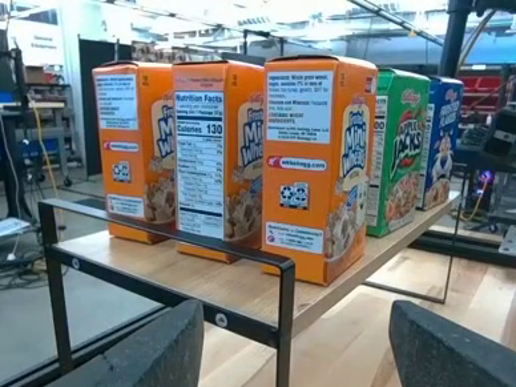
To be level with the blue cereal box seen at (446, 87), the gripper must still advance 32.6 cm.
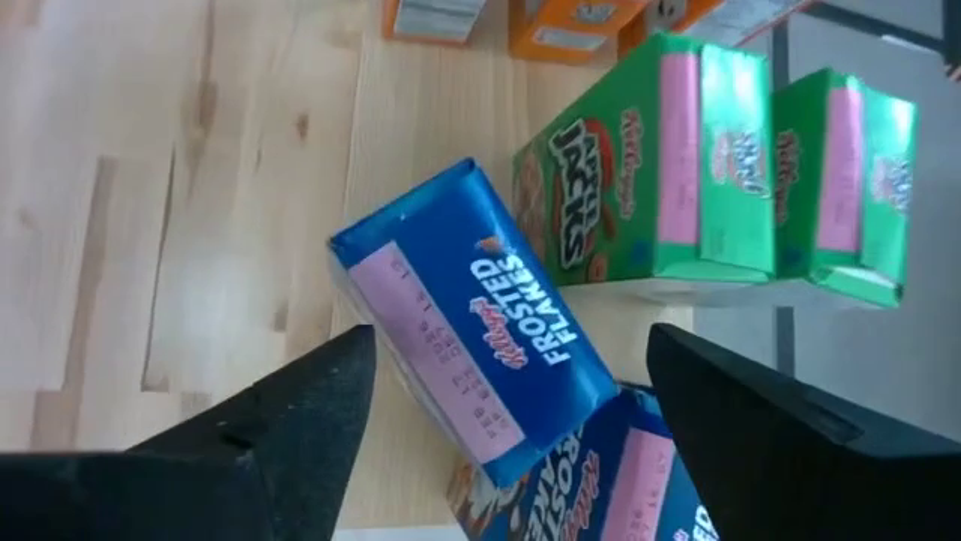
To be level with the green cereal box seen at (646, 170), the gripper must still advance 4.7 cm.
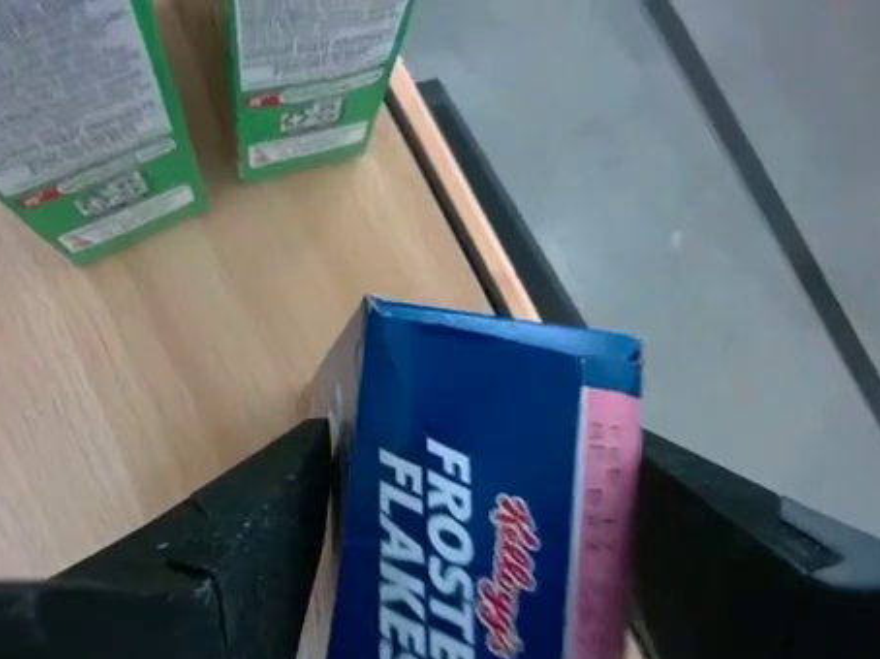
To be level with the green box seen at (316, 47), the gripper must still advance 5.6 cm.
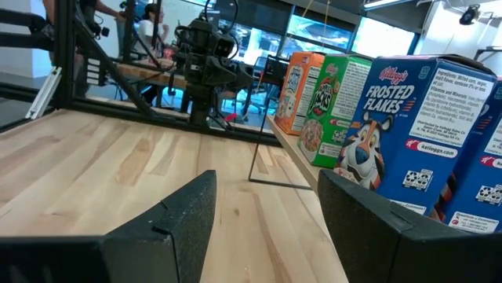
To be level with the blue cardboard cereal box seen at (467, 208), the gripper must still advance 8.9 cm.
